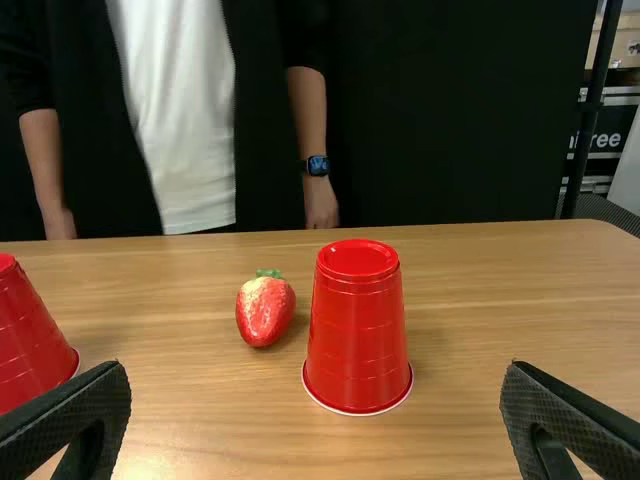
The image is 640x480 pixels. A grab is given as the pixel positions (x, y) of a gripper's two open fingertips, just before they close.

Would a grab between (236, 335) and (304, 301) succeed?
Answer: Yes

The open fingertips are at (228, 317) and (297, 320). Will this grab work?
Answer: Yes

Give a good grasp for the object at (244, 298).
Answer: [[226, 323], [305, 313]]

